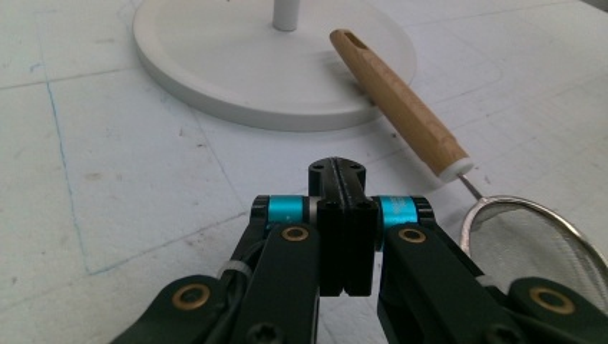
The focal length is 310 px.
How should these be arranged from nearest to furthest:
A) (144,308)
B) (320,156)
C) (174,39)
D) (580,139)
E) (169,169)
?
(144,308) < (169,169) < (320,156) < (174,39) < (580,139)

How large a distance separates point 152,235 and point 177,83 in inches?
3.57

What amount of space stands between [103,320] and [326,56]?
19.4 centimetres

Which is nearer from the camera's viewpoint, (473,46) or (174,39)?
(174,39)

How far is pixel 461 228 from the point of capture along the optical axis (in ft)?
0.475

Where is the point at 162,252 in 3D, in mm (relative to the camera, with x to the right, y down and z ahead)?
(-57, 32, 124)

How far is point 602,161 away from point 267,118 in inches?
9.10

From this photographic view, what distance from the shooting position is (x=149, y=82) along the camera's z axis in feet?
0.615

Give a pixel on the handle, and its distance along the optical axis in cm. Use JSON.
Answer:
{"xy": [402, 108], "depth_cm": 17.1}

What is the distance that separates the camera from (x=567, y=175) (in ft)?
0.648

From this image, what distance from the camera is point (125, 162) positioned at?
14.8 cm

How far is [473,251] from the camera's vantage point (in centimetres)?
14.8

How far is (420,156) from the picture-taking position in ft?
0.541

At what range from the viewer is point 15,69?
0.175 metres

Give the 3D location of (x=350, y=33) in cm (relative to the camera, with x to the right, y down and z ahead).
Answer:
(3.1, -9.2, 20.7)

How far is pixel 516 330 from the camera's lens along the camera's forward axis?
0.045 m

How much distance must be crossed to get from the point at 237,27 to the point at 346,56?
85mm

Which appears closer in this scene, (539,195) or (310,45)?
(539,195)
